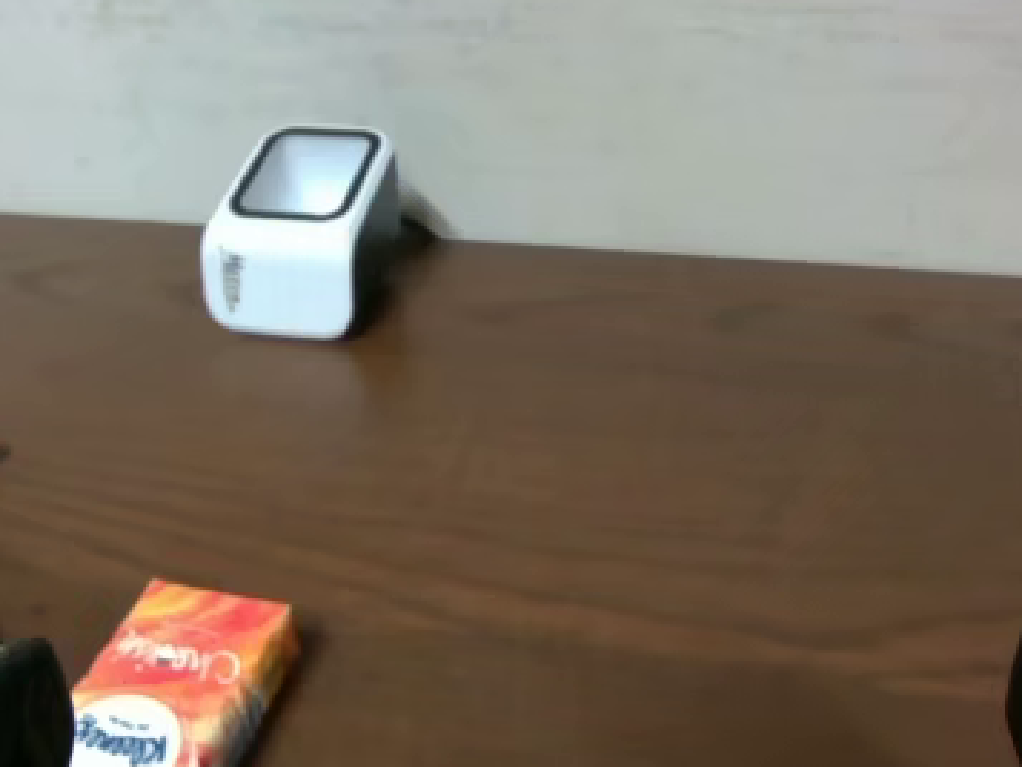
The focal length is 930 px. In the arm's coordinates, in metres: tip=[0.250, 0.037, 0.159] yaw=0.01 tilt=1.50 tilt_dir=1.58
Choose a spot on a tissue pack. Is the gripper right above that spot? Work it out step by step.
Tissue pack: pixel (178, 702)
Going straight down, the gripper lands: below the picture
Gap right in the picture ≈ -0.104 m
Gap up in the picture ≈ 0.122 m
Picture right, in the arm's axes = (cos(yaw), sin(yaw)) = (cos(0.01), sin(0.01)) = (1.000, 0.010)
Picture up, in the arm's axes = (-sin(yaw), cos(yaw)) = (-0.010, 1.000)
Move = gap right * picture right + gap up * picture up = -0.104 * (1.000, 0.010) + 0.122 * (-0.010, 1.000) = (-0.105, 0.121) m
Target = tip + move = (0.250, 0.037) + (-0.105, 0.121) = (0.145, 0.158) m
Length of the move = sqrt((-0.105)^2 + 0.121^2) = 0.160 m
Lined up (within 0.02 m)? 0.160 >= 0.02, so no
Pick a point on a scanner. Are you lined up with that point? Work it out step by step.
Scanner: pixel (304, 233)
Going straight down, the gripper lands: below the picture
Gap right in the picture ≈ -0.122 m
Gap up in the picture ≈ 0.399 m
Picture right, in the arm's axes = (cos(yaw), sin(yaw)) = (cos(0.01), sin(0.01)) = (1.000, 0.010)
Picture up, in the arm's axes = (-sin(yaw), cos(yaw)) = (-0.010, 1.000)
Move = gap right * picture right + gap up * picture up = -0.122 * (1.000, 0.010) + 0.399 * (-0.010, 1.000) = (-0.126, 0.398) m
Target = tip + move = (0.250, 0.037) + (-0.126, 0.398) = (0.124, 0.435) m
Length of the move = sqrt((-0.126)^2 + 0.398^2) = 0.417 m
Lined up (within 0.02 m)? 0.417 >= 0.02, so no
